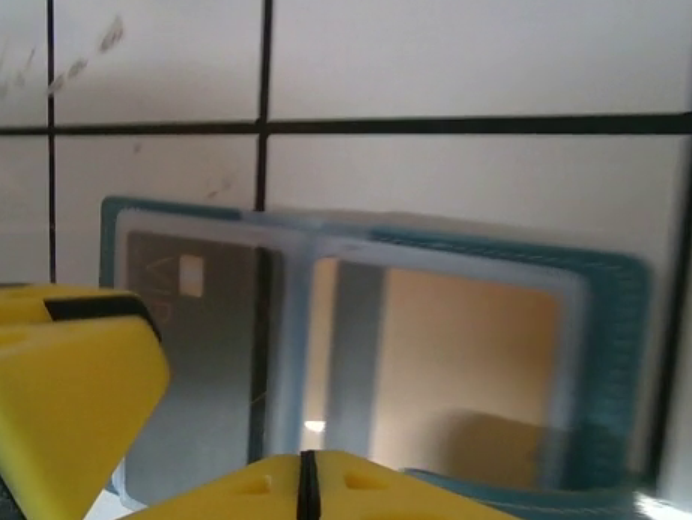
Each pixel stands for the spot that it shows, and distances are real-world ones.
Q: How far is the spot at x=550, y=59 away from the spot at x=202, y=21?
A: That's roughly 10cm.
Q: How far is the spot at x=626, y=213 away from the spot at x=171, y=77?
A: That's roughly 13cm.
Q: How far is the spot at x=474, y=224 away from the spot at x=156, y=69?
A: That's roughly 11cm.
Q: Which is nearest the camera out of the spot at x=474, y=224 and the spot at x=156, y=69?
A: The spot at x=474, y=224.
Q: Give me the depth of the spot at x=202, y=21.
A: The depth is 17cm.
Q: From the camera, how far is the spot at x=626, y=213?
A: Roughly 12cm from the viewpoint.
